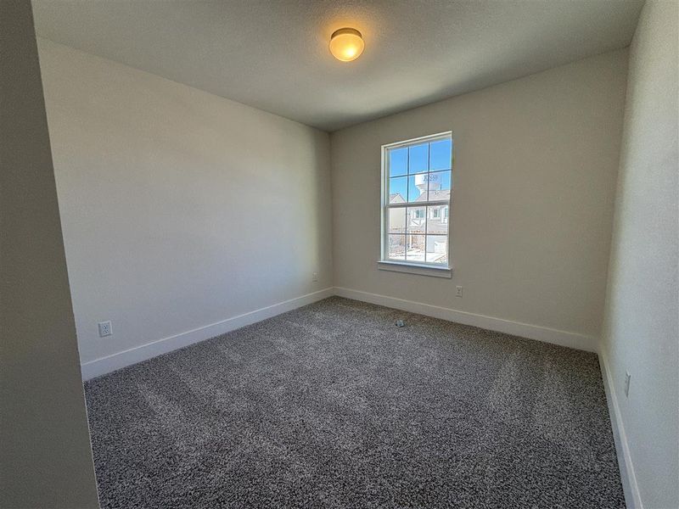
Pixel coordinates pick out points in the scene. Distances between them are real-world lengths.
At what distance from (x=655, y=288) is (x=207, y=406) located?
2.39 meters

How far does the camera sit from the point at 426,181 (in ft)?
11.0

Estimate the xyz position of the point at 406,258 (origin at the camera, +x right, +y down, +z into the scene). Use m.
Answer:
(0.88, 0.05, 3.67)

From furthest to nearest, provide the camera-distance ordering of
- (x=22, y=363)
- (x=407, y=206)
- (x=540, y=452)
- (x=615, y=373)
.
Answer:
(x=407, y=206) > (x=615, y=373) > (x=540, y=452) > (x=22, y=363)

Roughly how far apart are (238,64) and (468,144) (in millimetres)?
2278

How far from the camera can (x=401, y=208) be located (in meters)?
3.62

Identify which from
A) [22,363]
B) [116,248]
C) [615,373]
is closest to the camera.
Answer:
[22,363]

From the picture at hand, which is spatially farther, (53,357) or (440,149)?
(440,149)

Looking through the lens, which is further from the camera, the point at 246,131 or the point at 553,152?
the point at 246,131

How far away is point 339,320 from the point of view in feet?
10.8

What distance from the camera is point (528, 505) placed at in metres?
1.16

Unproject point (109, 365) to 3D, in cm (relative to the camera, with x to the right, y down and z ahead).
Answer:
(-186, 90, 225)

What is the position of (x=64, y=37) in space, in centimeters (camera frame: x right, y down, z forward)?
(-185, -146, 188)

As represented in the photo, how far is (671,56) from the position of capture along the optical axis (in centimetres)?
111

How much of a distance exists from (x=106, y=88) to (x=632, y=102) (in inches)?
148

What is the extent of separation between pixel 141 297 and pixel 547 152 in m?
3.80

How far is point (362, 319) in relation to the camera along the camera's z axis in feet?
10.8

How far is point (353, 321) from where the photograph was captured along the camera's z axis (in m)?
3.25

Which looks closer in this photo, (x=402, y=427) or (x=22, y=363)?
(x=22, y=363)

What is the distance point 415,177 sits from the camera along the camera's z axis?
3.44 metres

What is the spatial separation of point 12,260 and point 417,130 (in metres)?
3.43

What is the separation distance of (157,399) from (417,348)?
2.07m

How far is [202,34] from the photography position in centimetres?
188
